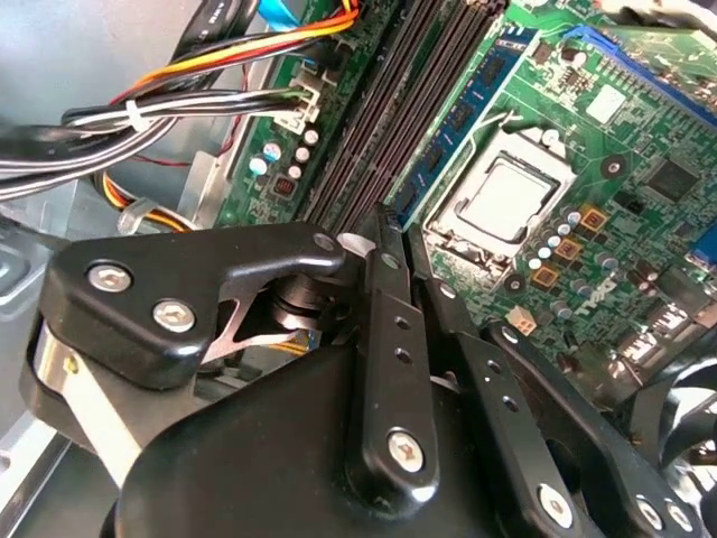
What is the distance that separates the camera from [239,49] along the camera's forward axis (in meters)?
0.136

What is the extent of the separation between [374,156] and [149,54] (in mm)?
111

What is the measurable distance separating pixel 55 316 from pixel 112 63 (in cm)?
17.4

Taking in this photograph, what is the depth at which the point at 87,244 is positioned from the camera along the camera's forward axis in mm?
76

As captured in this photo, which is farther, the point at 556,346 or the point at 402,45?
the point at 556,346

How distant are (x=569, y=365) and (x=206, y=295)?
0.243 m

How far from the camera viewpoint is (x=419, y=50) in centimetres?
17.8

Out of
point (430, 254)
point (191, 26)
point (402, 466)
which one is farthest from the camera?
point (430, 254)

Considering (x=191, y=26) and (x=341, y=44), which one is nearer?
(x=191, y=26)

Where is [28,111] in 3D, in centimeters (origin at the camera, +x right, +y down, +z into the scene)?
(-15.5, -7.2, 20.6)

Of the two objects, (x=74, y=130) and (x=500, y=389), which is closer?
(x=500, y=389)

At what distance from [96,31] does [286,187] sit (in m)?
0.106

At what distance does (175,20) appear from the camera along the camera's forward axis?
0.625 ft

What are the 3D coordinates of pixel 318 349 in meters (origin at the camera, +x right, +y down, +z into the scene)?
(-0.008, 0.017, 0.091)

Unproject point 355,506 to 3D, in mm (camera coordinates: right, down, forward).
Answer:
(0, 34, 62)

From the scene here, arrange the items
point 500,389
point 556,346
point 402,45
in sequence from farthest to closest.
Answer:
1. point 556,346
2. point 402,45
3. point 500,389

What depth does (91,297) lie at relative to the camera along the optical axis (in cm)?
6.8

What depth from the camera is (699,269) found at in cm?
23.3

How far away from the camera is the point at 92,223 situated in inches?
7.63

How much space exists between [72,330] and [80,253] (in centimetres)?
1.3

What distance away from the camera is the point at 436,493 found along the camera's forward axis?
0.226ft

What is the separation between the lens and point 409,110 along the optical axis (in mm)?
189

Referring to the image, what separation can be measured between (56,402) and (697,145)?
0.255m
